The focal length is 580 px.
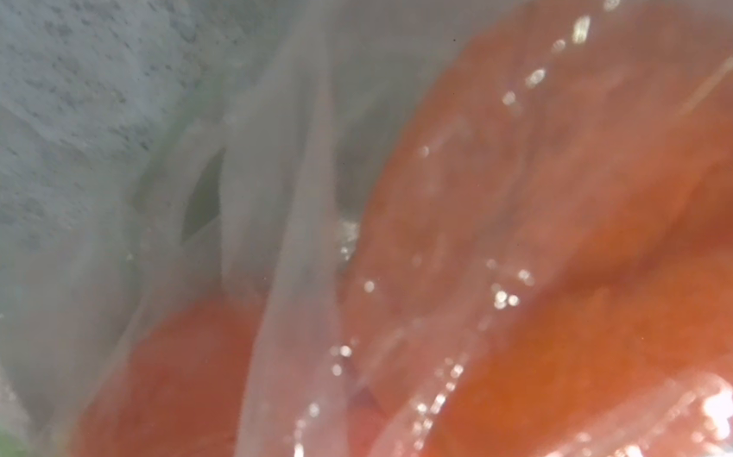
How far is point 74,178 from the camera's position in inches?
4.77

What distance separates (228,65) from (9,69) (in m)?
0.04

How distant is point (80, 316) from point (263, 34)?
7.1 cm

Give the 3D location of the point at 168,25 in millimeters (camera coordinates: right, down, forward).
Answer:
(-41, -37, 122)

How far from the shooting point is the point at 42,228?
121mm

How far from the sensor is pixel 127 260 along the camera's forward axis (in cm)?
12.7

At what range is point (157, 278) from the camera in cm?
12.9

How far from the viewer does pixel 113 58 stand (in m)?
0.12

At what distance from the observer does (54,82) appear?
0.385ft

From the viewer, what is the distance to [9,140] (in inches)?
4.59

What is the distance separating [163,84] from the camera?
0.12 metres

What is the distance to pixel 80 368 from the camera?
0.13 meters

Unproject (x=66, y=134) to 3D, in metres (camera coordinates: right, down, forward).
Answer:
(-0.063, -0.018, 0.120)

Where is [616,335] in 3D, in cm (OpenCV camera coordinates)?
(2.8, 1.2, 6.9)
